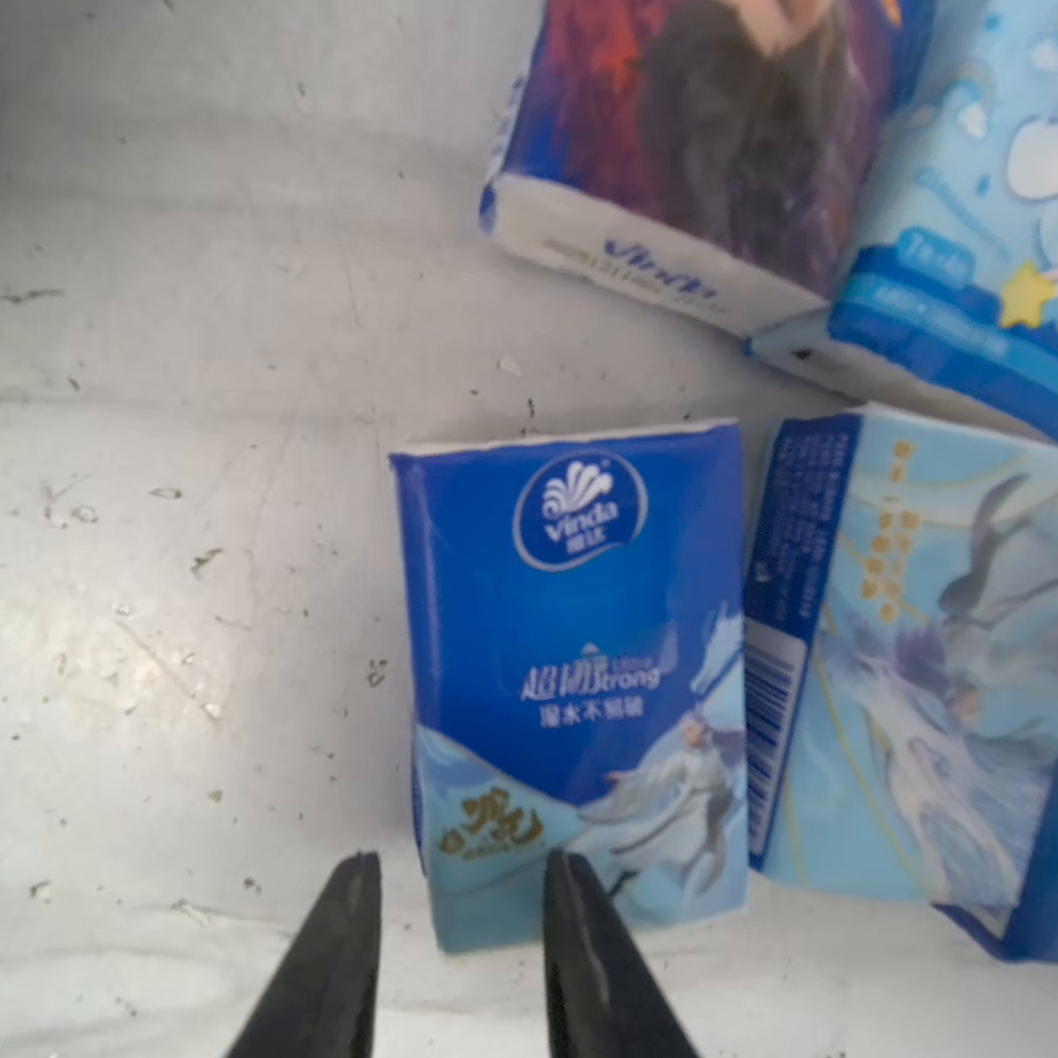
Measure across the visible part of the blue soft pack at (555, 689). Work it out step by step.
Actual size ~ 4.8 cm
Edges: (414, 699), (741, 676)
Size in pixels = sqrt((741 - 414)**2 + (699 - 676)**2) = 328 px
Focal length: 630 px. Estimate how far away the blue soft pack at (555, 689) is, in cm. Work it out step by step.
Distance = focal length * actual size / size in pixels = 630 * 4.8 / 328 = 9.2 cm
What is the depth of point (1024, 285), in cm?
9.6
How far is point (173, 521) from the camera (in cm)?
10.9
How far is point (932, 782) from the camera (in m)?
0.105
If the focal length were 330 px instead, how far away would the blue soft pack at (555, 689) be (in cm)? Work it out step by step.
Distance = focal length * actual size / size in pixels = 330 * 4.8 / 328 = 4.8 cm
